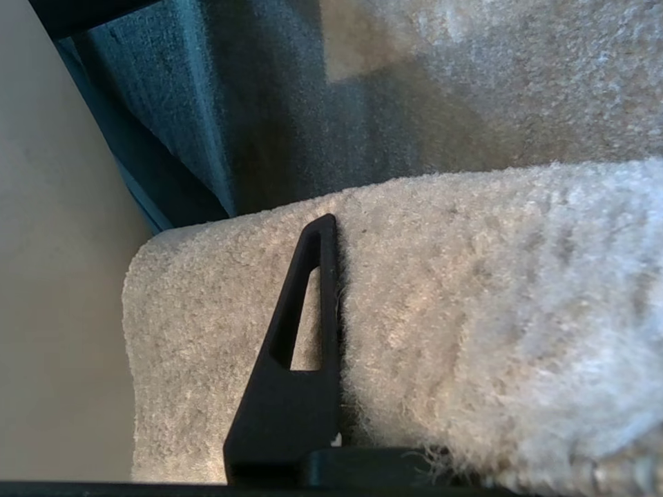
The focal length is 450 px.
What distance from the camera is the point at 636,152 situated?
238 mm

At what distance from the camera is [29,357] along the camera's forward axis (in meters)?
0.26

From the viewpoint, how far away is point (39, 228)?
0.25 meters

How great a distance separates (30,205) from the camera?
24.2cm

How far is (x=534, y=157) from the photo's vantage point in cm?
29.6

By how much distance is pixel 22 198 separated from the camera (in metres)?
0.24

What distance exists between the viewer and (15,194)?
9.33 inches

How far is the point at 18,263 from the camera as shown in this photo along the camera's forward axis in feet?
0.81
